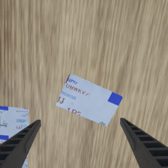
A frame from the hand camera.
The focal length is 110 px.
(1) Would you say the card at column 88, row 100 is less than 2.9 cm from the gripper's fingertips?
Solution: No
